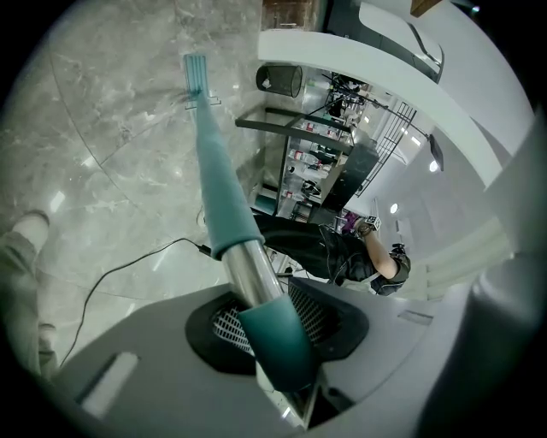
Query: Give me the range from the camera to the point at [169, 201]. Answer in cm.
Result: 52.4
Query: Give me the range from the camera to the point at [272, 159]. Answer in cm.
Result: 143.6
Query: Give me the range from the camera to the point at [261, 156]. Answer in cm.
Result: 132.2
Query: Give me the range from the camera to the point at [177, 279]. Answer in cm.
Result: 73.1
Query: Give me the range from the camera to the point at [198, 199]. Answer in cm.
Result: 72.7
